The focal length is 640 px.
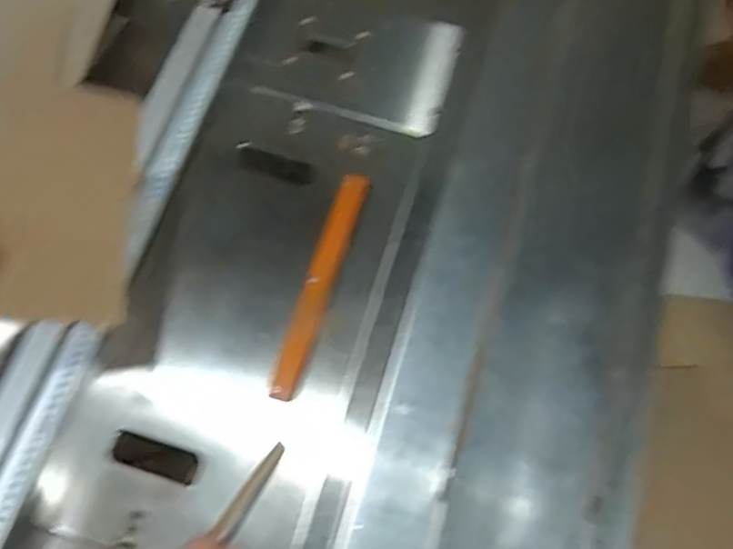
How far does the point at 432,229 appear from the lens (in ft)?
2.23

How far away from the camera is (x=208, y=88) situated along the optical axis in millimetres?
689

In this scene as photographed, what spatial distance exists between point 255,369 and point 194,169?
226 millimetres

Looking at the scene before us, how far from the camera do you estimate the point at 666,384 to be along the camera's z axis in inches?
57.69

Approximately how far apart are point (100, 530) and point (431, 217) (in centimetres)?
44.0

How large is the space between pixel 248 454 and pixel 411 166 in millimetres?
348

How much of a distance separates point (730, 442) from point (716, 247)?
1.448 feet

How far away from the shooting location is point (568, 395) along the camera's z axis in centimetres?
61.8

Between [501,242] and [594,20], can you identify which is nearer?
[501,242]

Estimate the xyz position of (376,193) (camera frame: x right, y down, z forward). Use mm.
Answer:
(11, -89, 696)

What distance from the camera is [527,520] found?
57.8 centimetres

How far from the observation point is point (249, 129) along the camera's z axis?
28.19 inches

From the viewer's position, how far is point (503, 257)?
67.6cm

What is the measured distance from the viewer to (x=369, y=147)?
2.345 ft

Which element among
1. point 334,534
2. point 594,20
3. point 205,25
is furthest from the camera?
point 594,20

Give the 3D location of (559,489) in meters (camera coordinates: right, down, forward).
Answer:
(0.179, 0.199, 0.589)

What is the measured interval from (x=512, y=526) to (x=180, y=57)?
1.937ft

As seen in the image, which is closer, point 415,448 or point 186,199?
point 415,448

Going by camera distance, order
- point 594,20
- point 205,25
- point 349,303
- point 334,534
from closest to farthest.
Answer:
point 334,534 < point 349,303 < point 205,25 < point 594,20

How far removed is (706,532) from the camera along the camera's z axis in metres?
1.35

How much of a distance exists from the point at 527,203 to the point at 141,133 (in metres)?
0.42

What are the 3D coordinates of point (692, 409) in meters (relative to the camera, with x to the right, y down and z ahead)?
(0.740, 0.306, 1.443)

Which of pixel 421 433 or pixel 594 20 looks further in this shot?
pixel 594 20
